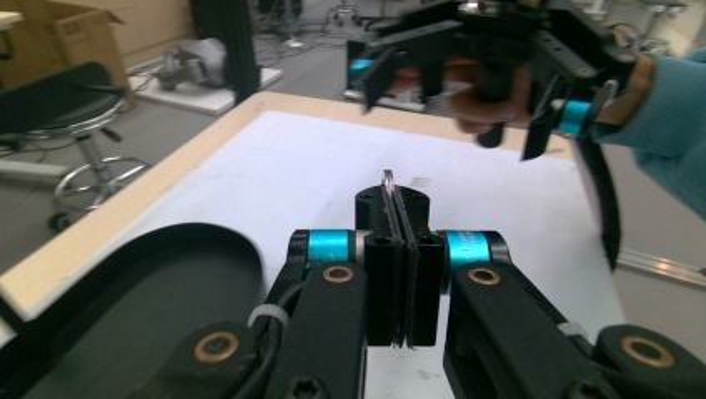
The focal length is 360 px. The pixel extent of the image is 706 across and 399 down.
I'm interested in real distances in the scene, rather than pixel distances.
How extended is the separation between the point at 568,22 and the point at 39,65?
7.359 feet

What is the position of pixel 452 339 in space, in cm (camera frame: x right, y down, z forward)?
(2.1, 3.0, 7.6)

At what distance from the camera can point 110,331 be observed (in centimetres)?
29.8

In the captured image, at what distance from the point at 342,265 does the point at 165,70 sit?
255.1 centimetres

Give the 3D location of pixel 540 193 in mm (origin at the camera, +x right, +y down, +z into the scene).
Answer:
(241, -7, 464)

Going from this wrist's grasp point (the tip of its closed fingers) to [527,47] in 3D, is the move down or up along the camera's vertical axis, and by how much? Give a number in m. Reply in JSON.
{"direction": "up", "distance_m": 0.094}

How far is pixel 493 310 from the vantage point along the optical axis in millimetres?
61

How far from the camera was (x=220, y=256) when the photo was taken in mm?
362

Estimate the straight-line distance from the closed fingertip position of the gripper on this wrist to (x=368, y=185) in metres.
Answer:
0.357

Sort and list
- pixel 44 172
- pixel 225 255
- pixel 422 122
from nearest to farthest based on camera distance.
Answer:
pixel 225 255 < pixel 422 122 < pixel 44 172

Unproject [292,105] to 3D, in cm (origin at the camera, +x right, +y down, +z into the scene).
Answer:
(-11.7, -18.0, 69.3)

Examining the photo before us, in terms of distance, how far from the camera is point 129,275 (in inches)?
13.40

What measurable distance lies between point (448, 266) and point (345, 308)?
3.2 cm

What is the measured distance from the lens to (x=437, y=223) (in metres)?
0.413

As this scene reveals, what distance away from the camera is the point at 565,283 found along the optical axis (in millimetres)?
351

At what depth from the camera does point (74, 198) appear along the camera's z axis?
1.315 m

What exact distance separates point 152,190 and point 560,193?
0.535 m

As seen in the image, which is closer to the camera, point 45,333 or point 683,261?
point 45,333

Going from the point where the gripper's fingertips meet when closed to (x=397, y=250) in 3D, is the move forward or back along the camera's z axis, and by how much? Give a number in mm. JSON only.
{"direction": "back", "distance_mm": 32}

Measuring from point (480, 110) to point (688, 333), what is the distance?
3.737ft

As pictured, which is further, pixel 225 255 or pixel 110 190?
pixel 110 190

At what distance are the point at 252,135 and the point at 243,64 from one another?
0.887 m

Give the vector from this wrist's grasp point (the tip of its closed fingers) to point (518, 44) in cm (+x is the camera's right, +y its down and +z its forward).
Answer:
(8.5, -9.7, 9.2)

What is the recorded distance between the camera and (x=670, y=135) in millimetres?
266

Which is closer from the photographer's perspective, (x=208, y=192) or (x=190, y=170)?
(x=208, y=192)

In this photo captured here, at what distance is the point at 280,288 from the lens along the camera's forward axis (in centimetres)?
7.4

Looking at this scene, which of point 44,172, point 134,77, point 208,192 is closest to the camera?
point 208,192
